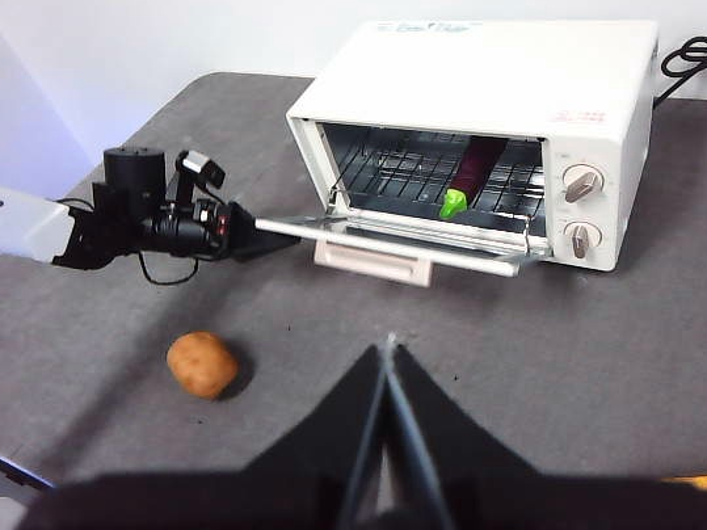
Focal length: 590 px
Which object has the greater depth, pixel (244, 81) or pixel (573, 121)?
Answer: Pixel (244, 81)
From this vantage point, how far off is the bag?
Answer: I can't see the bag here.
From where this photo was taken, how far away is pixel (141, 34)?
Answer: 49.4 in
